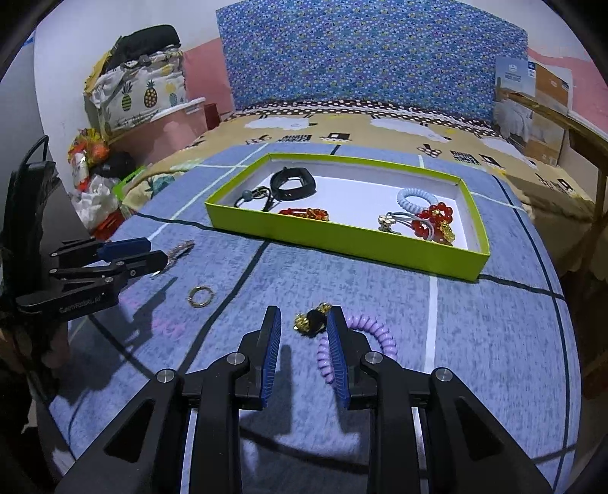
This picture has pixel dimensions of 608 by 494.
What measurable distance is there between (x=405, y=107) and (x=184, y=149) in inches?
46.44

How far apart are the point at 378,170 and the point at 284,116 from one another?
3.075 feet

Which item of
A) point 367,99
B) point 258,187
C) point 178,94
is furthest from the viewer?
point 367,99

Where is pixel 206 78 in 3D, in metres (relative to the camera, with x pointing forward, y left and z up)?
(1.159, 0.657, 1.210)

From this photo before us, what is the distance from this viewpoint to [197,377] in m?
0.07

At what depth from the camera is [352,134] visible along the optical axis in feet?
2.30

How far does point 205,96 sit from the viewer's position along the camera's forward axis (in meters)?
1.26

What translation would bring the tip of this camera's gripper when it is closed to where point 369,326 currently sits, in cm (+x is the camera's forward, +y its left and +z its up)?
(2.1, -4.5, -1.2)

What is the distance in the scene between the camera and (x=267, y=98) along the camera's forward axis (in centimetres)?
123.8

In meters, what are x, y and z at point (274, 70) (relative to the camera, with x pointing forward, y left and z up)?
(1.090, 0.166, 1.126)

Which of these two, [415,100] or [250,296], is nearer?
[250,296]

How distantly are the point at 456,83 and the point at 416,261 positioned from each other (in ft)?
4.68

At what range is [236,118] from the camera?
1092 millimetres

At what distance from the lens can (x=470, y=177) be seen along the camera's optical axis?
0.994ft

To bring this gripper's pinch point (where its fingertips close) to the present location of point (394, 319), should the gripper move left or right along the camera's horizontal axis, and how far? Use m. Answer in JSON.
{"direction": "right", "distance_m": 0.065}

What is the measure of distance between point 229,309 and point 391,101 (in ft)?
4.66

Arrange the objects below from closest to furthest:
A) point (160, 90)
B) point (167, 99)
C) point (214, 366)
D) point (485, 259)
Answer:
point (214, 366), point (485, 259), point (160, 90), point (167, 99)

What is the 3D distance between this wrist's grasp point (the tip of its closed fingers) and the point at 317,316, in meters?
0.02

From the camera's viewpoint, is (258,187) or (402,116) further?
(402,116)

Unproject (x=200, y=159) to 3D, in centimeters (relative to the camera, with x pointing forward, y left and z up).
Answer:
(62.1, 31.0, 29.0)

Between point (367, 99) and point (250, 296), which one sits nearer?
point (250, 296)

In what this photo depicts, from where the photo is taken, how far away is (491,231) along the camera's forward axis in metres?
0.21

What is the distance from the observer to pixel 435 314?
151 millimetres

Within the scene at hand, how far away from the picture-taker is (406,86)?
974mm

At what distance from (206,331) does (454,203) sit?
1.022 feet

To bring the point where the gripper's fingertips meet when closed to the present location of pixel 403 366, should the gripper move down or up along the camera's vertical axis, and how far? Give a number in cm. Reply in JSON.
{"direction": "down", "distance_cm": 3.5}
